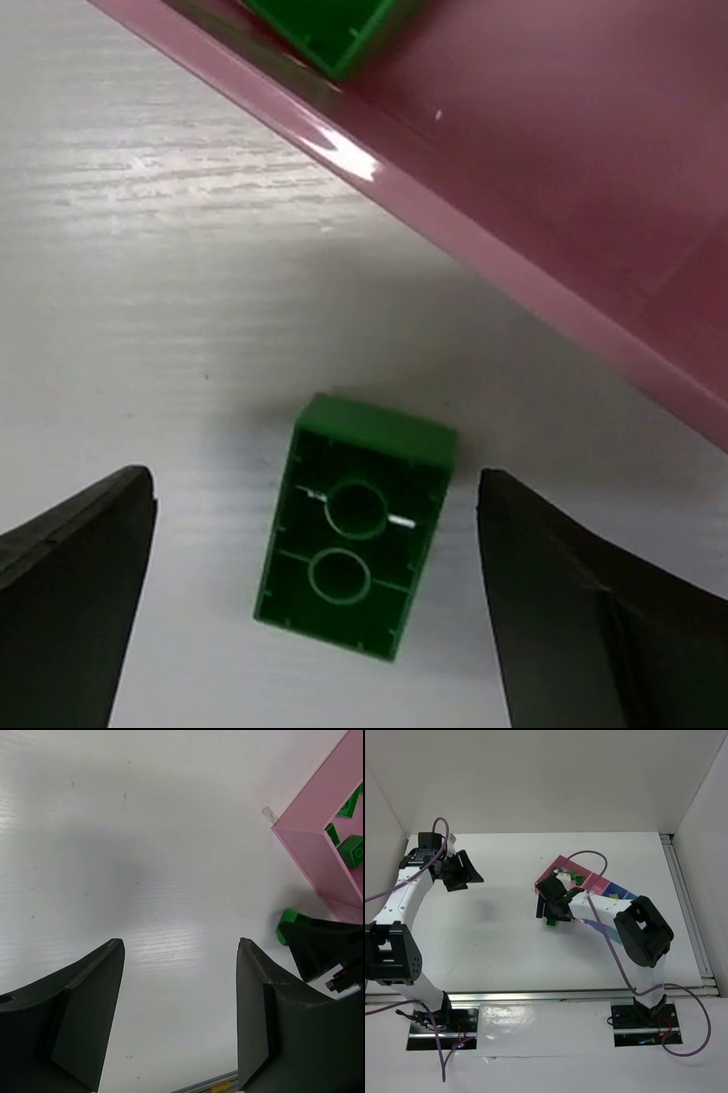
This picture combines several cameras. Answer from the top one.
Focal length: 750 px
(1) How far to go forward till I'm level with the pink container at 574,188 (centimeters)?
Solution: Roughly 3.9 cm
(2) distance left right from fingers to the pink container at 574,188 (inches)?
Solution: 1.9 in to the right
